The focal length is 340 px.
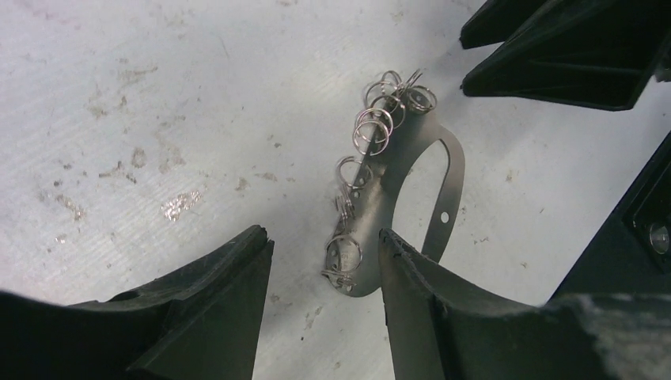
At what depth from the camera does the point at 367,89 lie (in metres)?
0.238

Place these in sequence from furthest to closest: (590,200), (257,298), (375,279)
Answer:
(590,200) → (375,279) → (257,298)

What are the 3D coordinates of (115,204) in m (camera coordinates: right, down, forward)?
(-0.112, 0.005, 0.175)

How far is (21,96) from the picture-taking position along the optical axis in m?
0.167

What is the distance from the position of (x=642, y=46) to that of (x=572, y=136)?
0.182 meters

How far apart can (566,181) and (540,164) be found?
0.034 meters

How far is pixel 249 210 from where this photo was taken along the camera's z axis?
0.654 feet

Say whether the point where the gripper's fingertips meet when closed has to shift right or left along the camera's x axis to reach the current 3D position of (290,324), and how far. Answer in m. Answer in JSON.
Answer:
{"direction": "left", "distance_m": 0.020}

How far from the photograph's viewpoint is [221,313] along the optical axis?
87 millimetres

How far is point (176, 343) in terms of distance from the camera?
2.52 inches

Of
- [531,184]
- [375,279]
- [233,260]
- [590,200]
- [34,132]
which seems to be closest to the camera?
[233,260]

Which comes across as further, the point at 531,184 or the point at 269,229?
the point at 531,184

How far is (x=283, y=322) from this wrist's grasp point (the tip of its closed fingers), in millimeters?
79

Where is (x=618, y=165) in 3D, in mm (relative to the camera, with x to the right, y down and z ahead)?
(278, -28, 330)

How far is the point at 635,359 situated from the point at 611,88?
0.614 feet

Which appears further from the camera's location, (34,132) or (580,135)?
(580,135)

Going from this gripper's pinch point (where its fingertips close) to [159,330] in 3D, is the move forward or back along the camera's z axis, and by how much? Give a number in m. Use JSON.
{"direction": "back", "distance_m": 0.092}

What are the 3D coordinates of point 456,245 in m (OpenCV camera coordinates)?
(0.090, 0.037, 0.249)

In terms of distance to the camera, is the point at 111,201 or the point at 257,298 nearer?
the point at 257,298

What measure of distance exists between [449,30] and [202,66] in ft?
0.638

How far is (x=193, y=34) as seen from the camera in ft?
0.659

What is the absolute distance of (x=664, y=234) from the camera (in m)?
0.328

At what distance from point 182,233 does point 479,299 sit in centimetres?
16.0

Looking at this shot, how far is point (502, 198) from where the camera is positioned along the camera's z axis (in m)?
0.270

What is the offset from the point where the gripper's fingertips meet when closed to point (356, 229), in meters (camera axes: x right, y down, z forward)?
(0.020, 0.006, 0.072)

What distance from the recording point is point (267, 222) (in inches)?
7.97

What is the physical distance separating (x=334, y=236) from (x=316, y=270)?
24 mm
